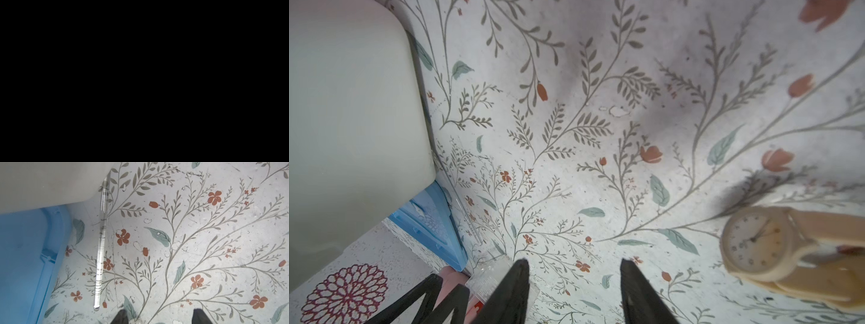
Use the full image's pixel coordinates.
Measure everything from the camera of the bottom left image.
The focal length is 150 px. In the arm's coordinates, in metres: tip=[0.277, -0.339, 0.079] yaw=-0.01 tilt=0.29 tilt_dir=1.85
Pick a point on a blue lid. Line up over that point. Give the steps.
Blue lid: at (4, 274)
Spot straight below the gripper: (166, 268)
Error right in the image ≈ -0.192 m
Error up in the image ≈ -0.010 m
Image right, in the arm's axes = (cos(yaw), sin(yaw)) = (cos(-0.01), sin(-0.01)) = (1.000, -0.010)
Image up, in the arm's axes = (-sin(yaw), cos(yaw)) = (0.010, 1.000)
Move = error right × image right + error up × image up = -0.192 × (1.000, -0.010) + (-0.010) × (0.010, 1.000) = (-0.192, -0.008) m
New position = tip + move = (0.277, -0.339) + (-0.192, -0.008) = (0.085, -0.347) m
Length of the move = √((-0.192)² + (-0.008)²) = 0.192 m
Lined up already (within 0.02 m)? 0.192 ≥ 0.02, so no
